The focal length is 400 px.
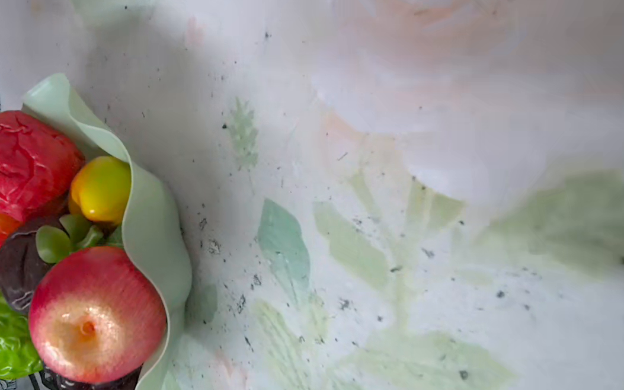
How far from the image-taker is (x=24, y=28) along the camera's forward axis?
1.238ft

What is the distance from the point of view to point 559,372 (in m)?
0.14

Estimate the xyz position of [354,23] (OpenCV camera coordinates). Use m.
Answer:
(0.014, -0.063, 0.170)

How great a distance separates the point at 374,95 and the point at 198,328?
181 mm

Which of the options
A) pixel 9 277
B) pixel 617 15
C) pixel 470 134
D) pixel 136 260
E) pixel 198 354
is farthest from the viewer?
pixel 198 354

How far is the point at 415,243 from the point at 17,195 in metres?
0.22

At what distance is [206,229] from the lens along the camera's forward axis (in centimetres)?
23.9

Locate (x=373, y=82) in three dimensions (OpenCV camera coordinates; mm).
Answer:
(22, -41, 168)

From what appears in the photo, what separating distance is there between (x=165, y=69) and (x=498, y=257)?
0.674 ft

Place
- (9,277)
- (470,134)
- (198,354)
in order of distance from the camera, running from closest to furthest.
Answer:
(470,134), (9,277), (198,354)

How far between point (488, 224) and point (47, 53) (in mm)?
398

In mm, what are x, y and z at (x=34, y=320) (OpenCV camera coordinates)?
(-121, 51, 151)

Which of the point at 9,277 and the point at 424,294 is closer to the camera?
the point at 424,294

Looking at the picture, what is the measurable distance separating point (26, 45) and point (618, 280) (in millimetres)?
486

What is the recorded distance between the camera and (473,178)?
152 millimetres

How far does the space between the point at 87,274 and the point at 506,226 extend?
162 millimetres

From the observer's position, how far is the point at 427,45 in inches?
6.11

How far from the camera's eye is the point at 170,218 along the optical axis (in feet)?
0.75

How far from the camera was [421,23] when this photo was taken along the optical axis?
155 millimetres

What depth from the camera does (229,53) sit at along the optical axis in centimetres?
21.1

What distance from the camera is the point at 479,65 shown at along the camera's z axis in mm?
147

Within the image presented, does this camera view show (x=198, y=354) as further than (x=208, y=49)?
Yes

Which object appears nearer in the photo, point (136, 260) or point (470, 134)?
point (470, 134)
